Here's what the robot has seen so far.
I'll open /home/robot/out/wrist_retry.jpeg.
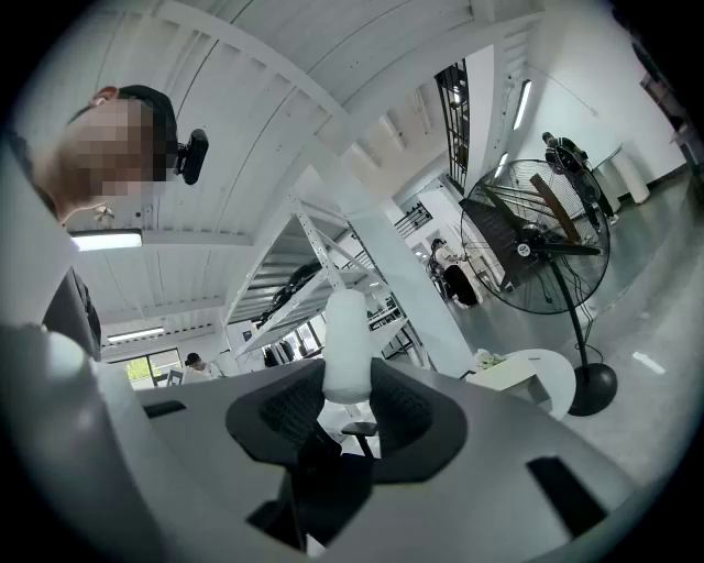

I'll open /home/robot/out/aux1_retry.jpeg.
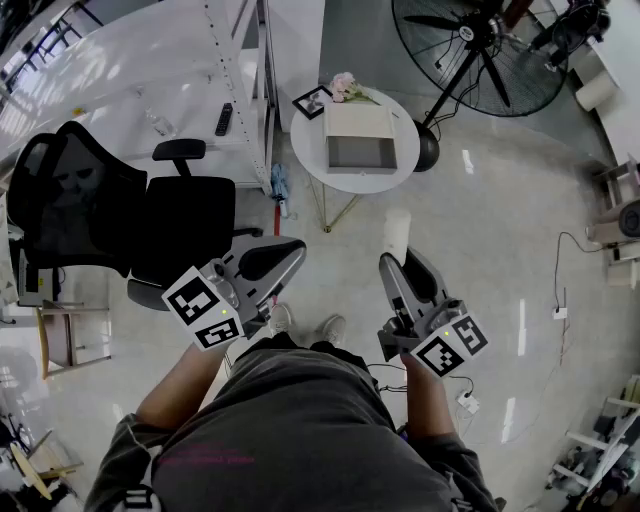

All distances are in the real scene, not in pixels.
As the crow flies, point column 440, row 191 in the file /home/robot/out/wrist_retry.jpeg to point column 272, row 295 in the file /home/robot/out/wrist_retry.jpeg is 3.0 m.
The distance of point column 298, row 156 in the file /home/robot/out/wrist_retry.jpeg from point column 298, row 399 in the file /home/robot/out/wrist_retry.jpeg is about 2.0 m.
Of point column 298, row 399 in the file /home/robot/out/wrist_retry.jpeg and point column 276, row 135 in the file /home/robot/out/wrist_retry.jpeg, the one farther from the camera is point column 276, row 135 in the file /home/robot/out/wrist_retry.jpeg.
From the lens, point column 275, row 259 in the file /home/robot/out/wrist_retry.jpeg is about 1.2 m away.
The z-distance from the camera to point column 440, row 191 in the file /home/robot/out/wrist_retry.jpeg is 2.5 m.
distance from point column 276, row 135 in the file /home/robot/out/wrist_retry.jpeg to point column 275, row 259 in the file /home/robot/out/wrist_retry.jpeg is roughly 1.2 m
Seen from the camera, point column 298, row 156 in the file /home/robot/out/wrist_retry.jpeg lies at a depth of 1.5 m.
